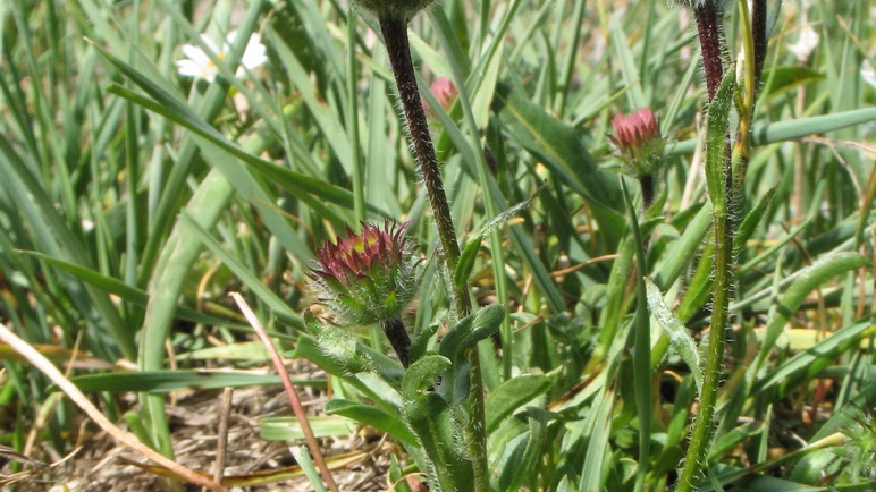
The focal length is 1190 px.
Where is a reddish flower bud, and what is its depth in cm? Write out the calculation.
Position in the image: (367, 276)
Endpoints: (322, 303), (410, 247)
Apparent span = √((410 - 322)² + (303 - 247)²) = 104 px
True span ≈ 1.1 cm
Depth = focal length × true span / apparent span = 1190 × 1.1 / 104 = 12.6 cm
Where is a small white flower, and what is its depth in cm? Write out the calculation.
Position in the image: (207, 64)
Endpoints: (177, 65), (264, 48)
Apparent span = √((264 - 177)² + (65 - 48)²) = 89 px
True span ≈ 1.7 cm
Depth = focal length × true span / apparent span = 1190 × 1.7 / 89 = 22.7 cm
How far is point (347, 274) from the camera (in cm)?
12.9
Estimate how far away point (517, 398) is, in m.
0.145
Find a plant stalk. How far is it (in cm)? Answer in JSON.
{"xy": [441, 223], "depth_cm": 13.2}
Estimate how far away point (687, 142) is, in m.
0.187
